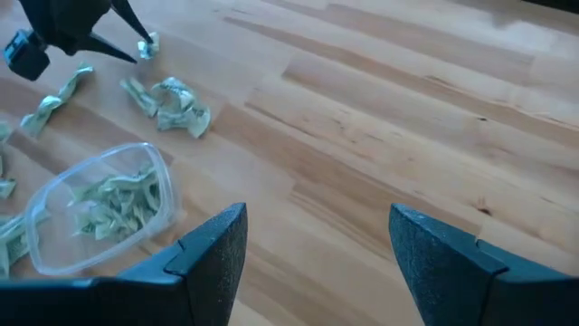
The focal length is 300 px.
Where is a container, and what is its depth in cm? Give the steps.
Position in the image: (67, 250)
Opposite edges: (28, 241), (169, 176)
Size in the image = √((169 − 28)² + (241 − 176)²) = 155 px
True size ≈ 17.8 cm
Depth = focal length × true size ÷ size in the image = 300 × 17.8 ÷ 155 = 34.5 cm
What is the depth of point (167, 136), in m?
0.34
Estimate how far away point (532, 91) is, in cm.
28.3
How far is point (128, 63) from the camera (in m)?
0.38
